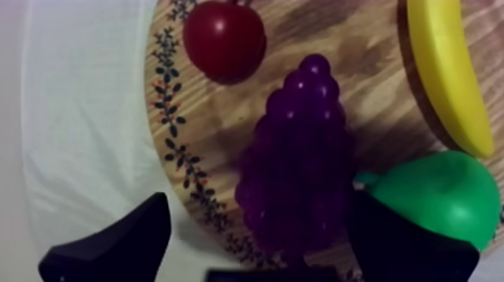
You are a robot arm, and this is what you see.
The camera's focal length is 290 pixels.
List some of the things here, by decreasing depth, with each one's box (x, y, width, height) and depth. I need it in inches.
round wooden board: [145, 0, 359, 272]; 8.3 in
red cherry: [183, 1, 83, 81]; 6.1 in
purple grape bunch: [235, 54, 121, 207]; 5.9 in
yellow banana: [407, 0, 87, 158]; 5.0 in
green pear: [356, 151, 145, 99]; 4.7 in

